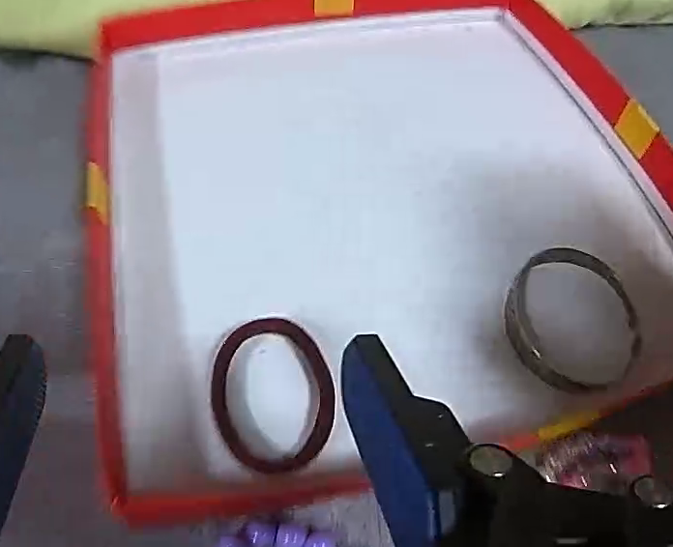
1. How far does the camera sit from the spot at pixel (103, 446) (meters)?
0.159m
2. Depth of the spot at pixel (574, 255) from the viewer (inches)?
9.6in
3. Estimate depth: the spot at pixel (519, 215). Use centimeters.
26.1cm
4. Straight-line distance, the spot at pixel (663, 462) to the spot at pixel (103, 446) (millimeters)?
201mm
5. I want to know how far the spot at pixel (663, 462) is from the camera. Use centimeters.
19.8cm
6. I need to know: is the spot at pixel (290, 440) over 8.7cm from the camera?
yep
